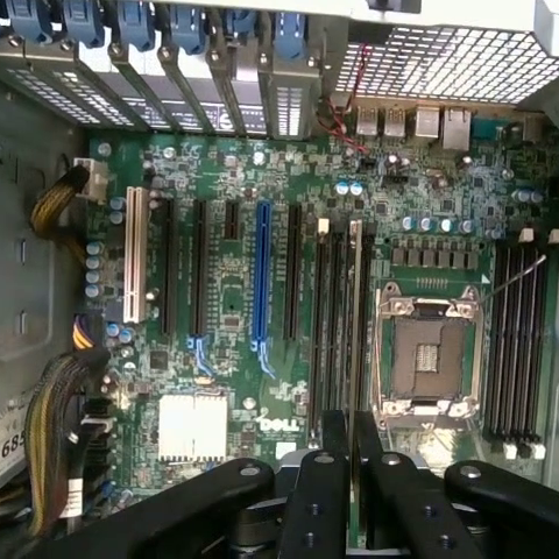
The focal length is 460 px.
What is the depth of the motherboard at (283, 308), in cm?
31.0
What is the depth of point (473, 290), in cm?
31.5
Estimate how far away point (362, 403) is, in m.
0.313
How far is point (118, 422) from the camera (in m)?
0.308
